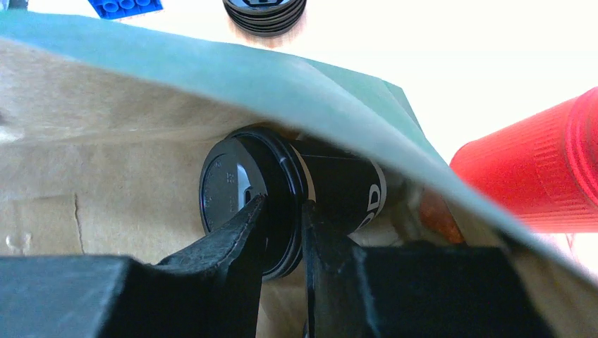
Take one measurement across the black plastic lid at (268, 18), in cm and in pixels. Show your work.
Actual size ~ 7.1 cm
Opposite edges: (231, 18), (299, 18)
Apparent size = 299 - 231 = 68 px
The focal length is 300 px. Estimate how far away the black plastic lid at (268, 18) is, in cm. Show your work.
Distance from the camera = focal length * actual size / apparent size = 300 * 7.1 / 68 = 31.3 cm
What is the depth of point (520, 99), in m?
0.363
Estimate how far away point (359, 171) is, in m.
0.196
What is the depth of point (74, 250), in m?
0.257
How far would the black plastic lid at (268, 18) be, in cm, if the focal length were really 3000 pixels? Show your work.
Distance from the camera = focal length * actual size / apparent size = 3000 * 7.1 / 68 = 313.2 cm
